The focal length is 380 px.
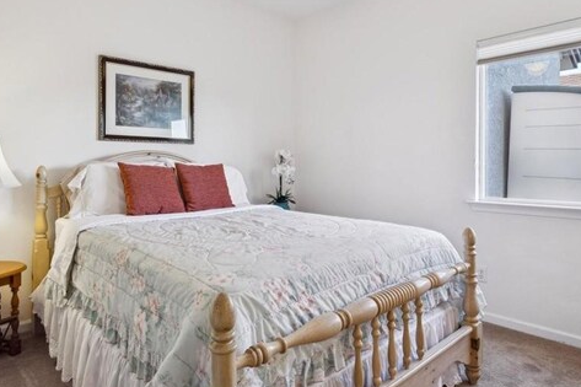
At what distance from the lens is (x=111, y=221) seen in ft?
7.22

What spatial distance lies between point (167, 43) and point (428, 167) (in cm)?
243

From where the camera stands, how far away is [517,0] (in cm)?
257

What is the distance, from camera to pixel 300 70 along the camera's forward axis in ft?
13.5

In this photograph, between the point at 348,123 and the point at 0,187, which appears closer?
the point at 0,187

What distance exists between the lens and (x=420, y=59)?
3086 millimetres

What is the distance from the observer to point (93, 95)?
109 inches

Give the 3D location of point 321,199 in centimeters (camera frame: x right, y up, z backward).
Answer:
(32, -6, -395)

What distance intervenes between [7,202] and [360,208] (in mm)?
2777

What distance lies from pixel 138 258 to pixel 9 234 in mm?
1550

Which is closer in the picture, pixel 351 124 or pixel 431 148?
pixel 431 148

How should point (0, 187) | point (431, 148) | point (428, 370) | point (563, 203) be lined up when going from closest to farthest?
point (428, 370)
point (0, 187)
point (563, 203)
point (431, 148)

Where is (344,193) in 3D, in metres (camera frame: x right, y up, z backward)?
(0.53, 0.01, -3.72)

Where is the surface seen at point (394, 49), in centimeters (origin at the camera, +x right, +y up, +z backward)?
(91, 126, -324)

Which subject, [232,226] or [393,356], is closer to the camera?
[393,356]

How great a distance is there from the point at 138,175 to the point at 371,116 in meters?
2.09

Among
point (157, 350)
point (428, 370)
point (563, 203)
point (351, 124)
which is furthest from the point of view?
point (351, 124)

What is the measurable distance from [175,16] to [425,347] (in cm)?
309

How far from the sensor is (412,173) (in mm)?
3204

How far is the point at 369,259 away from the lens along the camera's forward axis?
156 cm

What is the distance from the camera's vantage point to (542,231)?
2.58 metres

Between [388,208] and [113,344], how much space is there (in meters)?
2.45

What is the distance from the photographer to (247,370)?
3.48ft
